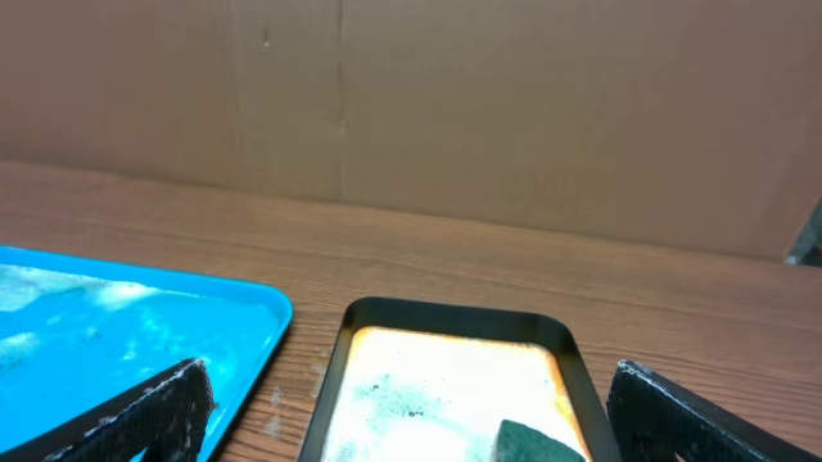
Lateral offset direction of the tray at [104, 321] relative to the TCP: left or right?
Left.
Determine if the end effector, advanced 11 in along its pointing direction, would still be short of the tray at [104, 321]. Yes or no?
No.
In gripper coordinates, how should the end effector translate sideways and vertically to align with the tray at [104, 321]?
Left 10.4 in, then down 5.9 in.
